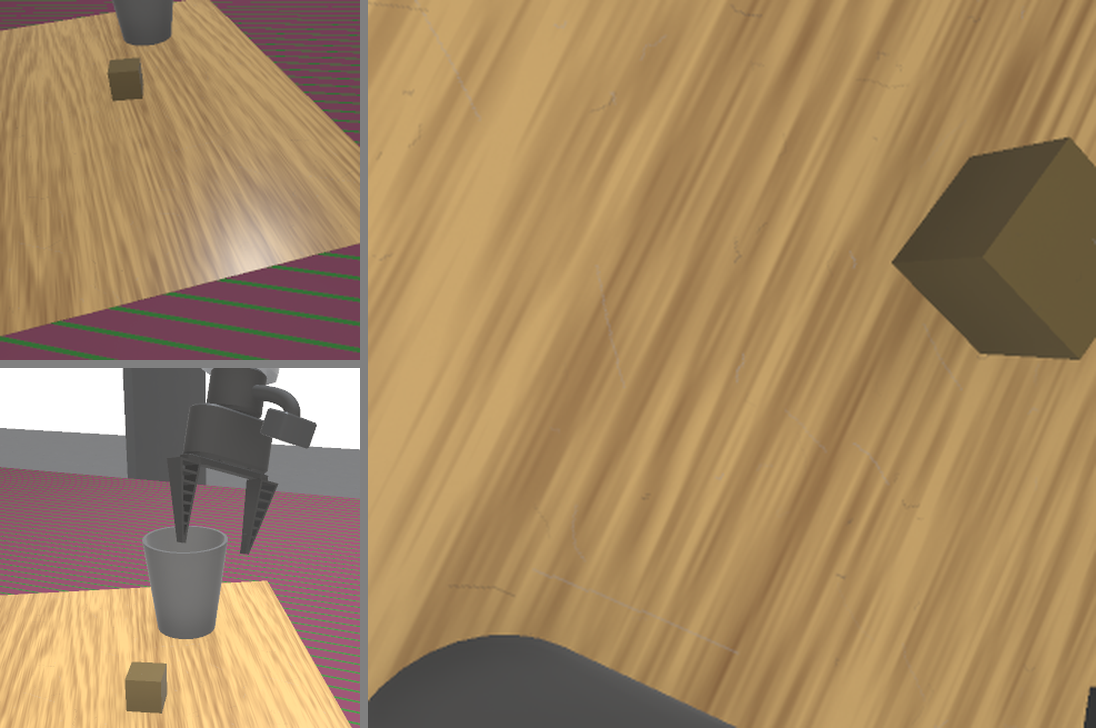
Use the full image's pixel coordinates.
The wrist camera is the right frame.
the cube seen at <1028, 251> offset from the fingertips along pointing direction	0.108 m
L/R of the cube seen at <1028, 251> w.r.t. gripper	right
